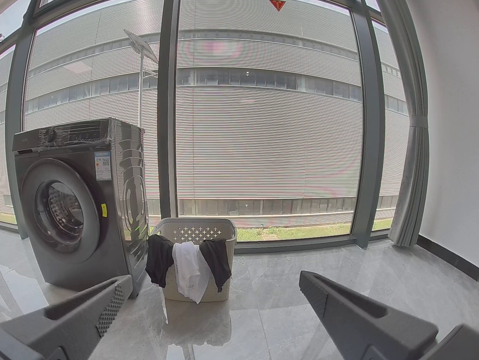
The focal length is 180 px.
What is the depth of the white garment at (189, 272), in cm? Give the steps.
Physical size: about 14.0 cm
Endpoints: (175, 274), (210, 270)
Apparent size = sqrt((210 - 175)^2 + (274 - 270)^2) = 35 px
Depth = focal length * physical size / apparent size = 180 * 14.0 / 35 = 72.0 cm
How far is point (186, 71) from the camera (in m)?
1.02
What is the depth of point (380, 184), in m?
1.03
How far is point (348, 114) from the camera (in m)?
1.10
